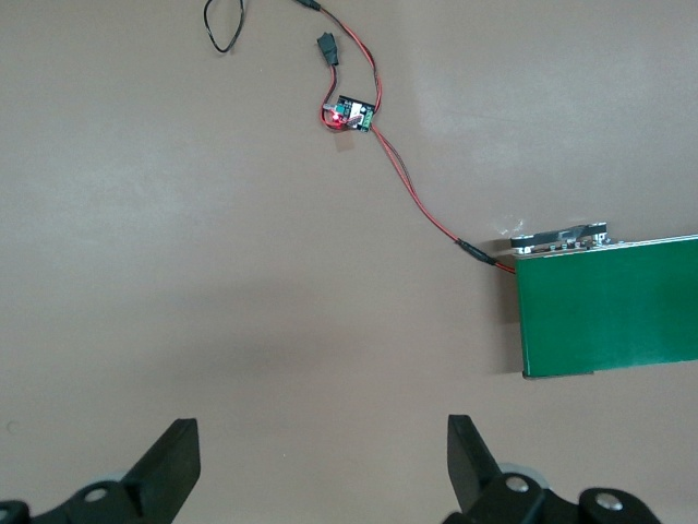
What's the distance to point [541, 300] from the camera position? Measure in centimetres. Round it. 51 cm
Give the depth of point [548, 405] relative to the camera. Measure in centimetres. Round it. 60 cm
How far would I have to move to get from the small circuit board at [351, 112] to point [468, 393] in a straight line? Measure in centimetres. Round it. 42 cm
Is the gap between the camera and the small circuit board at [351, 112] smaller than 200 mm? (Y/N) N
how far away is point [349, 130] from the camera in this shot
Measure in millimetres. 556 mm
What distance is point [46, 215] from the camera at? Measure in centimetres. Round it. 60 cm
